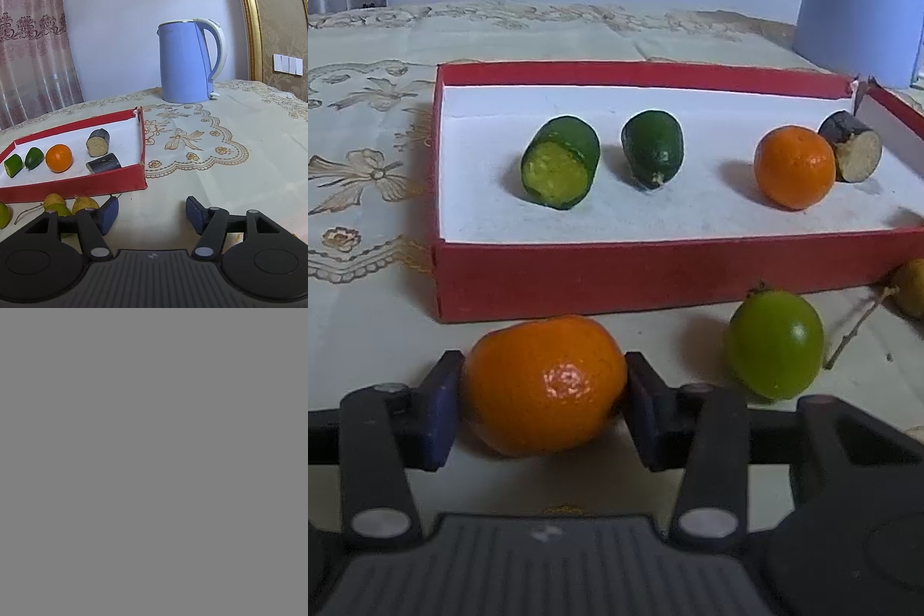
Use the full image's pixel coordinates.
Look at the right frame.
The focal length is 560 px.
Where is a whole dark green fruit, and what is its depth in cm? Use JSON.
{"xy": [653, 148], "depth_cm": 26.4}
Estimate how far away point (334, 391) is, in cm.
16.2
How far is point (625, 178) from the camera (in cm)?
28.0
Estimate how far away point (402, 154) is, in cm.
29.7
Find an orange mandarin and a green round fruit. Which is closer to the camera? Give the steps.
Orange mandarin: pixel (544, 387), depth ≈ 12.2 cm
Green round fruit: pixel (774, 345), depth ≈ 15.6 cm
Depths: 12.2 < 15.6
Closer to the camera: orange mandarin
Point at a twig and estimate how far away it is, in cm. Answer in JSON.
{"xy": [854, 331], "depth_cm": 18.2}
